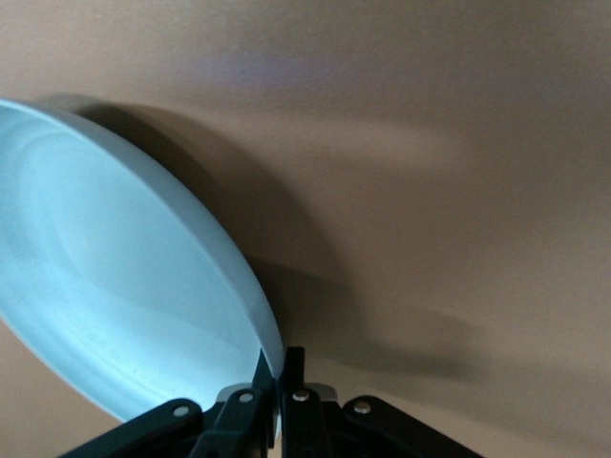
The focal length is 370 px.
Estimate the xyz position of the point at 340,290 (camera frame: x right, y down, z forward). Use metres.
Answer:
(0.013, 0.024, 0.147)

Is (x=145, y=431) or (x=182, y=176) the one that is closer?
(x=145, y=431)

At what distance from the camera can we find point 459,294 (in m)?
0.126

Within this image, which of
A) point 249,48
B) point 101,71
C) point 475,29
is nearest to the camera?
point 475,29

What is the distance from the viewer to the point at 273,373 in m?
0.135

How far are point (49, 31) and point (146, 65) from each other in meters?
0.049

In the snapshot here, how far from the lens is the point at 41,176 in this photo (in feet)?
0.561

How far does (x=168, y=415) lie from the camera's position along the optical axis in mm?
106

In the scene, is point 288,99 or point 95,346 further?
point 95,346

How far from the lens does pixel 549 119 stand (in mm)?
93

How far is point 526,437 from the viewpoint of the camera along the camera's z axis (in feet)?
0.469

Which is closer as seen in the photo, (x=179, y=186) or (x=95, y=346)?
(x=179, y=186)

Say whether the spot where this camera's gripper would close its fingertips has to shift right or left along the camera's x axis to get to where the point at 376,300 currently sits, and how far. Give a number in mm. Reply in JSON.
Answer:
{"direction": "right", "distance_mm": 37}

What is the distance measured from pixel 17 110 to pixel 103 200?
46 mm

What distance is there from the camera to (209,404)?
203 millimetres

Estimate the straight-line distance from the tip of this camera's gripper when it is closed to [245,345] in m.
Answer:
0.022

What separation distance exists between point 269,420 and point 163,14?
5.59 inches

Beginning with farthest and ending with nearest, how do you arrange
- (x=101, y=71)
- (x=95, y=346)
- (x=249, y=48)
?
(x=95, y=346) → (x=101, y=71) → (x=249, y=48)

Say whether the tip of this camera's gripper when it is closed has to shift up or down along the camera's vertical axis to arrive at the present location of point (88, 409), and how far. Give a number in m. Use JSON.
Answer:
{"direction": "down", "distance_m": 0.095}

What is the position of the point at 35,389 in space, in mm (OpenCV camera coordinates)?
(-258, 151, 348)

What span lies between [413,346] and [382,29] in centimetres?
11.2

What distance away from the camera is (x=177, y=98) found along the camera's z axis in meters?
0.136

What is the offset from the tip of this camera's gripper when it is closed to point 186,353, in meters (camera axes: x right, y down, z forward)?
(-0.056, 0.008, 0.038)

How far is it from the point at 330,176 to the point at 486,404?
10.8cm

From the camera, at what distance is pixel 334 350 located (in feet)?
0.538

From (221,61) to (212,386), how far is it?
0.164 m

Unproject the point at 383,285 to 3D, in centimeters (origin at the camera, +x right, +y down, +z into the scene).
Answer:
(2.8, 2.1, 13.7)
